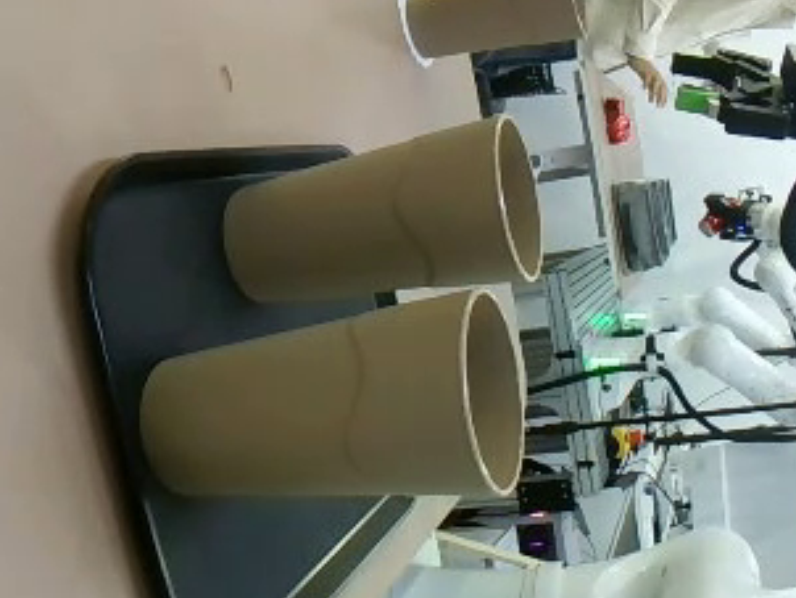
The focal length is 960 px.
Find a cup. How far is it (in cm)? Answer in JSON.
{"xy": [436, 209], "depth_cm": 45.3}
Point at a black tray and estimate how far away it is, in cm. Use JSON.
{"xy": [241, 567], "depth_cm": 48.8}
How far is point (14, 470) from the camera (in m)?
0.340
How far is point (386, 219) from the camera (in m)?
0.463
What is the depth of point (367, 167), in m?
0.471
